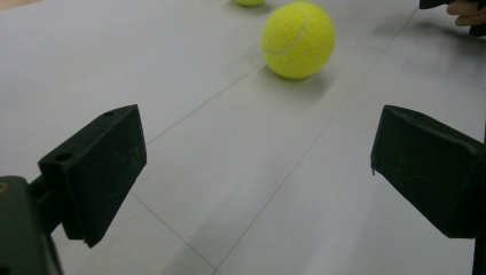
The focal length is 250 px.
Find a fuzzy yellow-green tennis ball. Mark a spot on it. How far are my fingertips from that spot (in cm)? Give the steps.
Where the fingertips would meet: at (253, 126), depth ≈ 10.8 cm
Fuzzy yellow-green tennis ball: at (299, 33), depth ≈ 19.9 cm
Ahead = object depth − fingertip depth = 19.9 − 10.8 = 9.1 cm
Right of the fingertips ≈ 4.1 cm
Down from the fingertips ≈ -7.9 cm
Total distance = √(ahead² + right² + down²) = √(9.1² + 4.1² + (-7.9)²) = 12.7 cm
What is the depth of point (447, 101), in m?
0.240
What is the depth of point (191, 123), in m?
0.191
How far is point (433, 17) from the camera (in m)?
0.395
